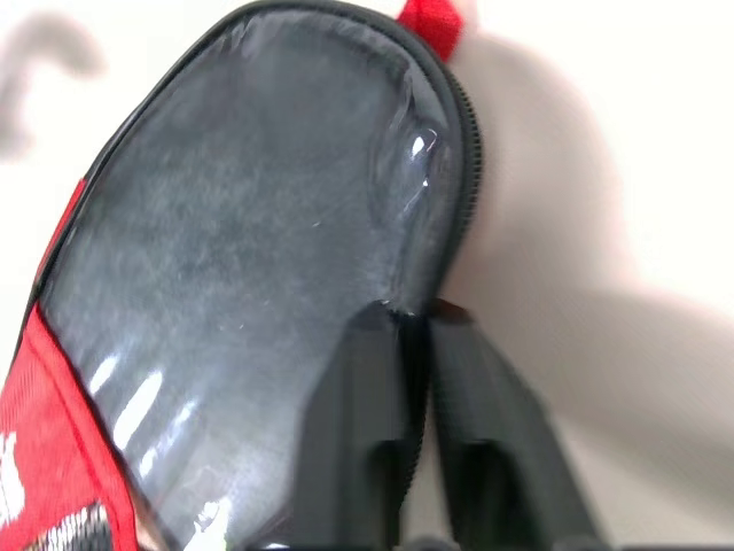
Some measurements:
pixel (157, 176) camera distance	156 mm
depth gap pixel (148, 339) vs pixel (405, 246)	45 mm
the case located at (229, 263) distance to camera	126 mm
